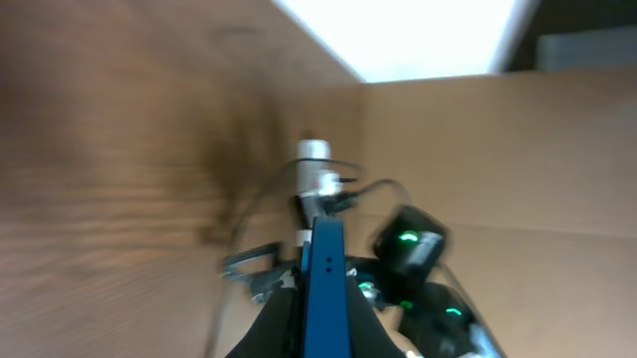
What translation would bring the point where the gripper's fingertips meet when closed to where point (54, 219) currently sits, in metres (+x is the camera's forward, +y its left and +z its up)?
(0.142, 0.197, 0.004)

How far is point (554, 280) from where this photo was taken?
819mm

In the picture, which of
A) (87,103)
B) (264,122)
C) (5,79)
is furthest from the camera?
(264,122)

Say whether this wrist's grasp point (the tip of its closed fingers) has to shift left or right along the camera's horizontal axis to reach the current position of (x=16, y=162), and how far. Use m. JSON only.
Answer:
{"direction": "left", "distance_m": 0.204}

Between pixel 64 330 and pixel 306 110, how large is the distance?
488 mm

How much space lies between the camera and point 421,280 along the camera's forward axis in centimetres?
34.4

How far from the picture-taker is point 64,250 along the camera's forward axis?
244 mm

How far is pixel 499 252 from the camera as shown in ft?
2.850

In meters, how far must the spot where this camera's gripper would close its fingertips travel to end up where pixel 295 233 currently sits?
0.525

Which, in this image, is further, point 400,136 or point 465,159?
point 400,136

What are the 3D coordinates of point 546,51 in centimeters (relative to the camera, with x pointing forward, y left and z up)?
(82.1, -57.9, 32.9)

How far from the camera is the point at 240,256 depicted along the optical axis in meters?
0.364

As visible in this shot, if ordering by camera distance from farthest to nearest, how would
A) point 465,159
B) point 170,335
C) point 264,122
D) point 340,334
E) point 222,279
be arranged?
point 465,159 > point 264,122 > point 222,279 > point 170,335 > point 340,334

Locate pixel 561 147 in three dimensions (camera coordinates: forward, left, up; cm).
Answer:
(80.6, -60.6, 8.0)

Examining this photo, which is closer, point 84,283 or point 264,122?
point 84,283

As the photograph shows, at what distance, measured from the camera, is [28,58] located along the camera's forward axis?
0.218 metres

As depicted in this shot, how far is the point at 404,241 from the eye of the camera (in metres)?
0.335

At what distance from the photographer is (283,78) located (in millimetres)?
541

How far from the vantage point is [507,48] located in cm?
70.3

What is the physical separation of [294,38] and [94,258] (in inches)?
18.20

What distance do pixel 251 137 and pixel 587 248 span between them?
33.72 inches

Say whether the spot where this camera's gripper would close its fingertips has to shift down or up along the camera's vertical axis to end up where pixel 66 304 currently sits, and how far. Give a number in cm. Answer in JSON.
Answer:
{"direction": "down", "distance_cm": 6.3}

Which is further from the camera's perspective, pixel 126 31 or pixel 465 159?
pixel 465 159

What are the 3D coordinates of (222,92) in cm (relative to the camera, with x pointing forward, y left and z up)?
(40.4, 12.4, 10.8)

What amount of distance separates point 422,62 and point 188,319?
0.735 metres

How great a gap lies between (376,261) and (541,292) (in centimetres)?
72.3

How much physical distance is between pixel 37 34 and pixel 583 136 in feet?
3.328
